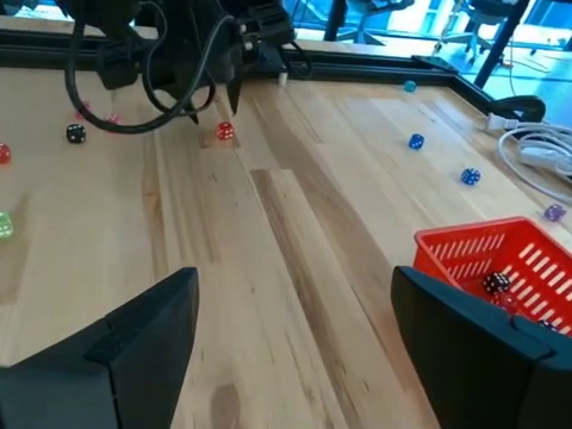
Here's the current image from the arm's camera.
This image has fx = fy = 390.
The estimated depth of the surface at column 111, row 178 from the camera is 33cm.
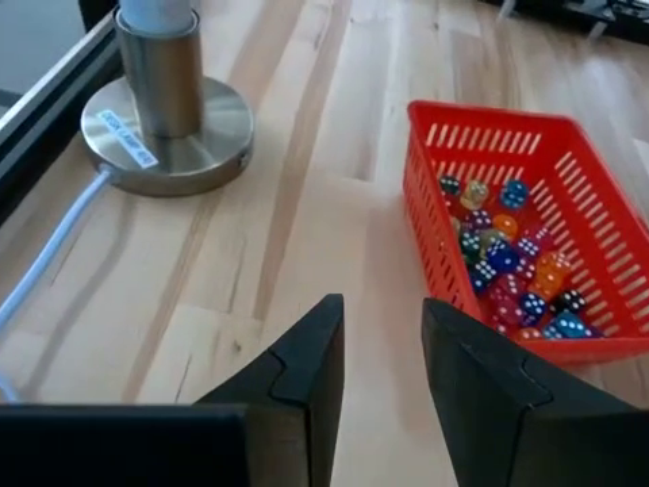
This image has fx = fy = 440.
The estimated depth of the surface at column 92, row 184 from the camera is 23cm.
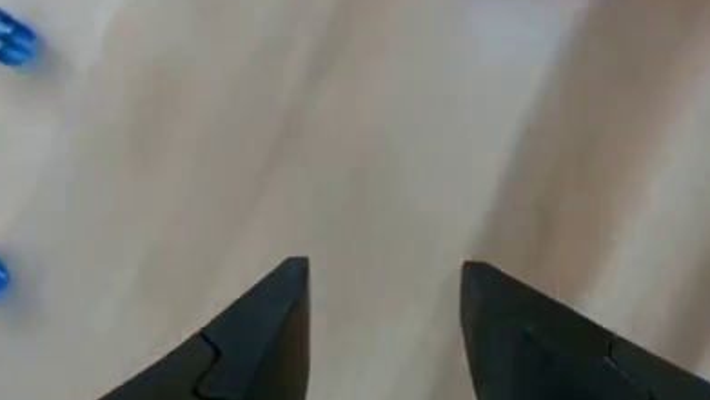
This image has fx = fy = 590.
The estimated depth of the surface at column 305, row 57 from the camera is 19cm.
